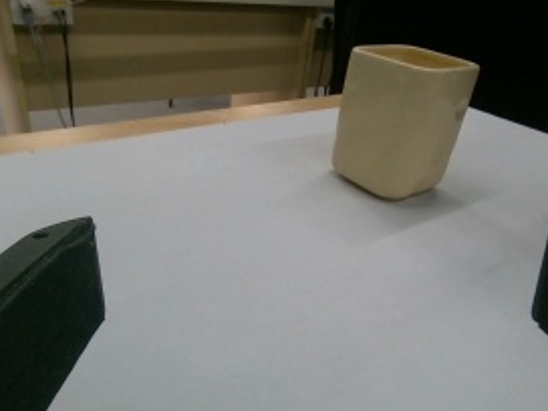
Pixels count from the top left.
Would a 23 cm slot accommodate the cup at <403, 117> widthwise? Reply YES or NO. YES
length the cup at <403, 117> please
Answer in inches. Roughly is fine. Maybe 6 in.
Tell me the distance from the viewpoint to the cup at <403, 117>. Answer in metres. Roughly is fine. Estimated at 0.33 m.
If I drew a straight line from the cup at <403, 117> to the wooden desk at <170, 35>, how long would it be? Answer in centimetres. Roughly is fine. Roughly 151 cm in a straight line.
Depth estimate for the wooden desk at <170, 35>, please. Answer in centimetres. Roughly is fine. 162 cm from the camera.
